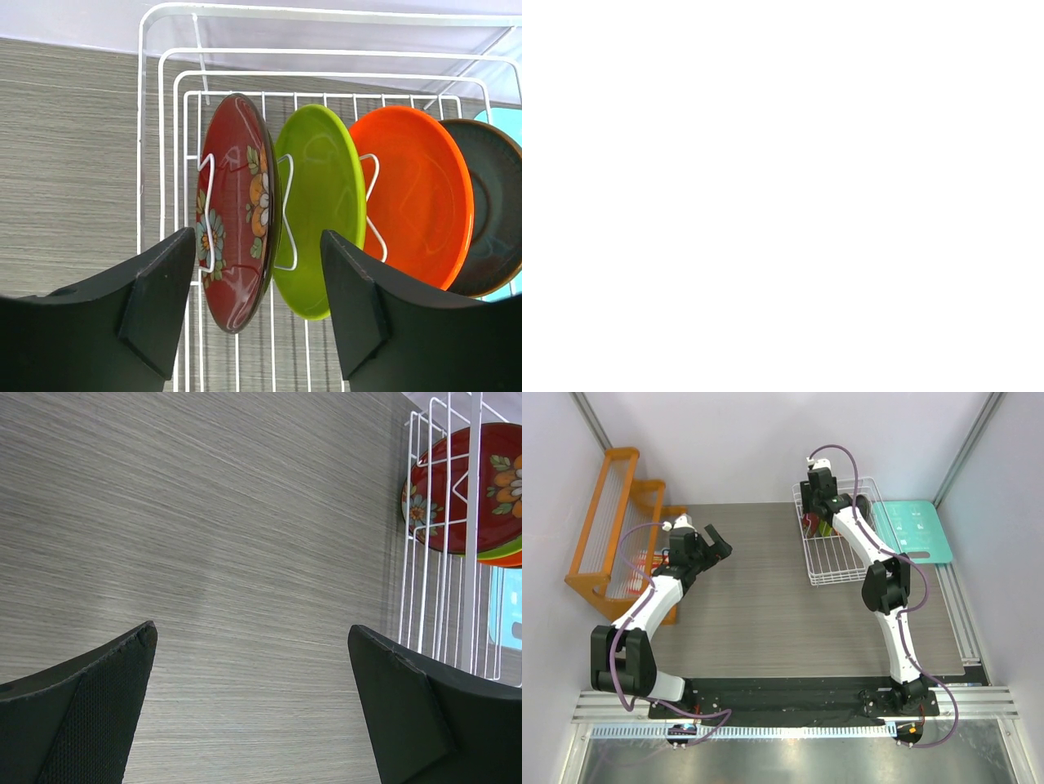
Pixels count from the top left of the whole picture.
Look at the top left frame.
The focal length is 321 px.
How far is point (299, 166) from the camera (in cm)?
22.9
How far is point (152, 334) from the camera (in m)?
0.09
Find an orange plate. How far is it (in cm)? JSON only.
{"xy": [416, 196], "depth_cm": 20.7}
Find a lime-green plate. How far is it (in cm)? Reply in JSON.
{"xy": [322, 204], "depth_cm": 20.0}
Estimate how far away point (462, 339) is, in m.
0.05
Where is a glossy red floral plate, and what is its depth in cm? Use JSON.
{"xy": [237, 212], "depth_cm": 18.2}
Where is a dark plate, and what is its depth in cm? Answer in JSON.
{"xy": [493, 212], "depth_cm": 22.4}
